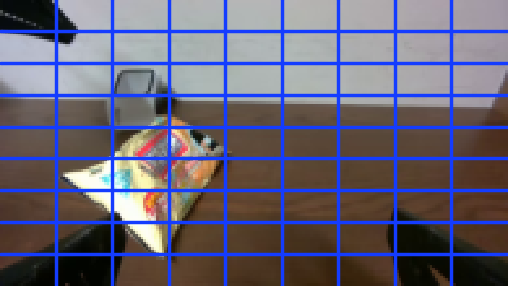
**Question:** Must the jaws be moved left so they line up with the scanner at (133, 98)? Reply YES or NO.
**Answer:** YES

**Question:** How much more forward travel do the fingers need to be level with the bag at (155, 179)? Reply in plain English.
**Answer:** The approach-axis offset between the TCP and the bag at (155, 179) is 174 mm.

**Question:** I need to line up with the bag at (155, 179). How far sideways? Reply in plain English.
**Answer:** To line the gripper up with the bag at (155, 179), it needs to move 110 mm left.

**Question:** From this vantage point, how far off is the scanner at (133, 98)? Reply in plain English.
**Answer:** The scanner at (133, 98) lies at roughly 459 mm from the camera.

